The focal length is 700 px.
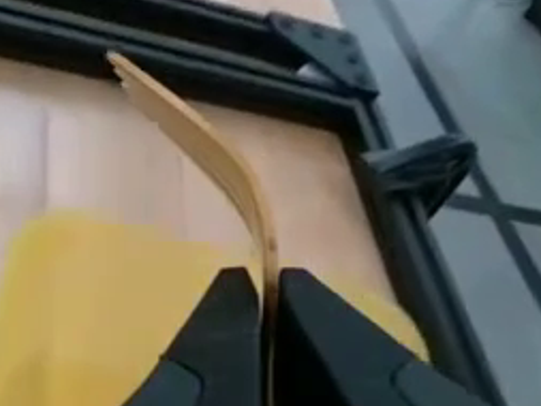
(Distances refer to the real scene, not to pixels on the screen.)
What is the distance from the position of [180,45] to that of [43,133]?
10.1cm

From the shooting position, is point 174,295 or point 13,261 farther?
point 174,295

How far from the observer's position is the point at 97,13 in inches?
14.79

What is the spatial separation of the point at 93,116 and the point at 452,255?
1566mm

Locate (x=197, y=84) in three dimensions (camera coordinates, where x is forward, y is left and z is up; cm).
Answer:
(36.5, 4.0, 6.3)

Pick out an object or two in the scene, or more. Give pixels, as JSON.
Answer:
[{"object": "tan wooden utensil", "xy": [219, 174]}]

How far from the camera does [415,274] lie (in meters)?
0.326

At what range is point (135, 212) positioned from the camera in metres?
0.297

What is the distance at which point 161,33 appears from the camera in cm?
39.1

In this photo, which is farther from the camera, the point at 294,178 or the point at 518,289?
the point at 518,289

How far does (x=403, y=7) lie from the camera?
282.7 centimetres

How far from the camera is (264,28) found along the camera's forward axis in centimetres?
41.2

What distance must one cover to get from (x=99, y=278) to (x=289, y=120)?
0.700 feet

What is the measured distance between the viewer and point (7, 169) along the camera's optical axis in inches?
11.13

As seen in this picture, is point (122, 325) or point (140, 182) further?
point (140, 182)

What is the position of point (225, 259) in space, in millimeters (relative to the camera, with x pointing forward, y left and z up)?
(216, 15, -18)

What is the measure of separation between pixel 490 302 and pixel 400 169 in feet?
4.819

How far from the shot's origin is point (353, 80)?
0.407 m
